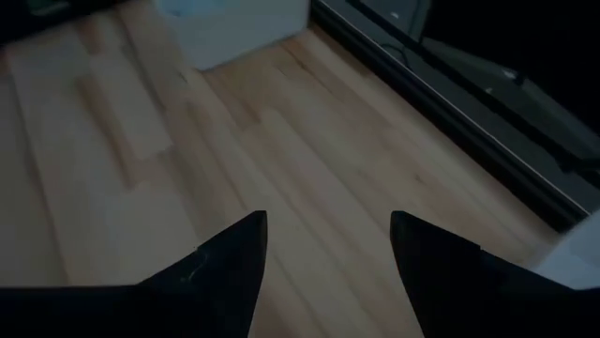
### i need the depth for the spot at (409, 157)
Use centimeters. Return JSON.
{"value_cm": 32.2}

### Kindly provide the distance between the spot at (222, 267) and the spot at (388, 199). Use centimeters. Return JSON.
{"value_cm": 25.3}

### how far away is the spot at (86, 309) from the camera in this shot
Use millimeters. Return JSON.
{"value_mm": 35}

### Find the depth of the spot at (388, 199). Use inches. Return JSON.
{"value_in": 11.7}

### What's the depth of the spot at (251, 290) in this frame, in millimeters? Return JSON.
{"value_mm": 85}

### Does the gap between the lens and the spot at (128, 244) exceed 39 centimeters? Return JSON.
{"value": false}

